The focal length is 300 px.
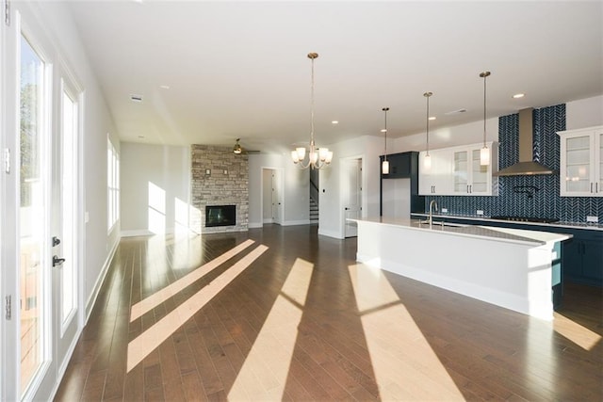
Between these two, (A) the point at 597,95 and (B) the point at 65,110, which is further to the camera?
(A) the point at 597,95

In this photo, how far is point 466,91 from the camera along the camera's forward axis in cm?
450

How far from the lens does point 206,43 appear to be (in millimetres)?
3076

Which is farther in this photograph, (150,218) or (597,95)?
(150,218)

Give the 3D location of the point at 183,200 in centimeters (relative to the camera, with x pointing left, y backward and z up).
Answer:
(398, -995, 3)

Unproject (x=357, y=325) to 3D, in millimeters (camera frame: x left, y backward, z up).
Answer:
(-587, -3102, -1303)

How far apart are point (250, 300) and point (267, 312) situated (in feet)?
1.47

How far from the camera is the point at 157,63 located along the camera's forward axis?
3.55 metres

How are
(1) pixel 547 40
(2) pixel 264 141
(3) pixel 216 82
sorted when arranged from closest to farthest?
(1) pixel 547 40 < (3) pixel 216 82 < (2) pixel 264 141

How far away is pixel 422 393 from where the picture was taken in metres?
2.04

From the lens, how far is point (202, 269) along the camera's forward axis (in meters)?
5.31

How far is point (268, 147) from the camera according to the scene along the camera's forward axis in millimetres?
9719

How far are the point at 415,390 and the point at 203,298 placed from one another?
274 centimetres

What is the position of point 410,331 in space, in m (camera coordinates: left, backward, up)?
(-1.08, -2.94, -1.30)

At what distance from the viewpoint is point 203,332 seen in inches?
116

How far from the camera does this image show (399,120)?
6.15 m

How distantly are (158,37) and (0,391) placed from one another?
9.74 ft

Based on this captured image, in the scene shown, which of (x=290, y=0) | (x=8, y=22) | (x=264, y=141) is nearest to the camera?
(x=8, y=22)

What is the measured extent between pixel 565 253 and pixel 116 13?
22.1 feet

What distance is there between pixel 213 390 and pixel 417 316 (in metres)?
2.26

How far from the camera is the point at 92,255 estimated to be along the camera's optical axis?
3.67 metres

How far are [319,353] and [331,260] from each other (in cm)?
348

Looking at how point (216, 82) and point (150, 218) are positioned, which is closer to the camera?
point (216, 82)
